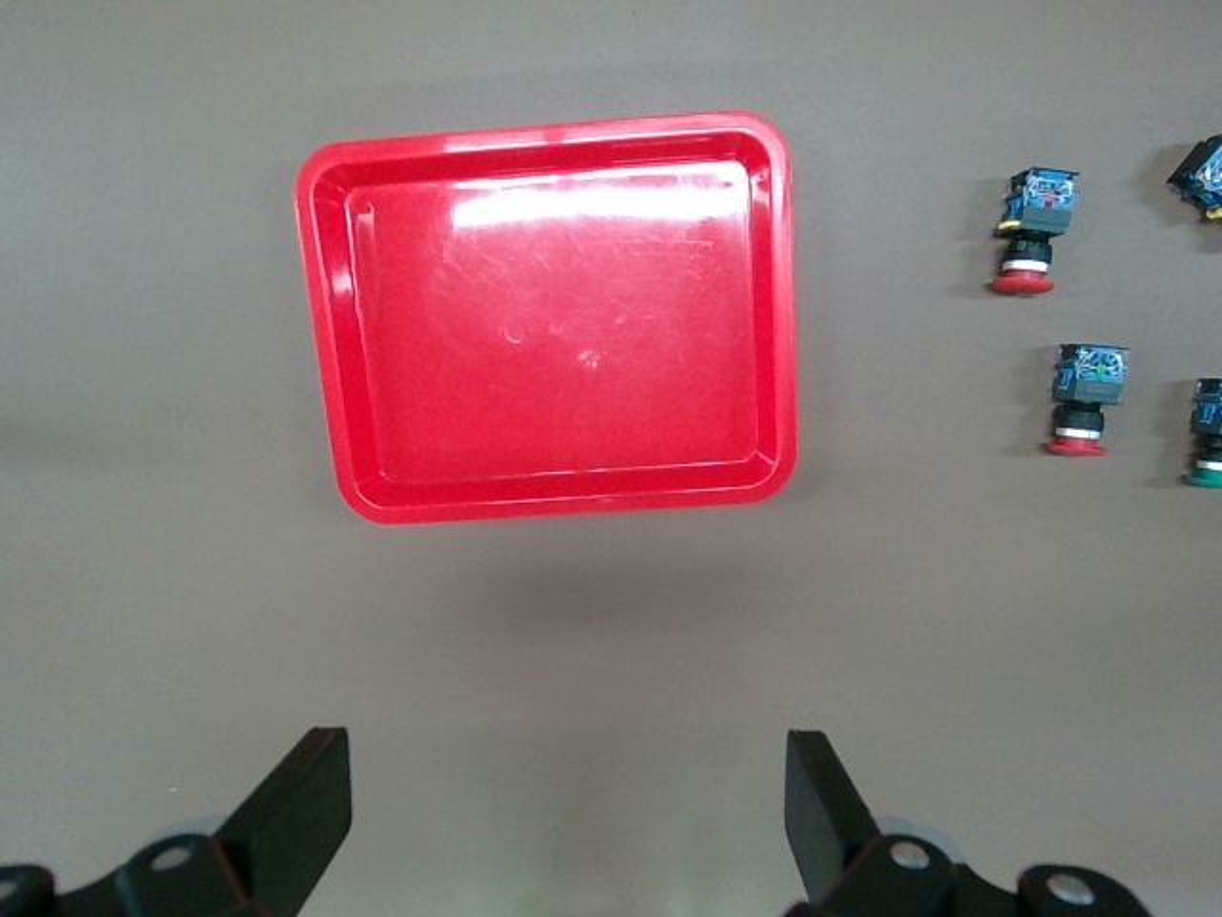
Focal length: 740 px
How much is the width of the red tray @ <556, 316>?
roughly 33.1 centimeters
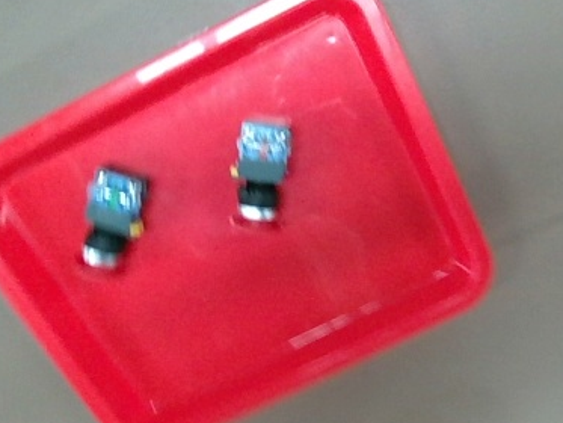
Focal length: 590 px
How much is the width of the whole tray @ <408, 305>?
roughly 33.0 centimeters
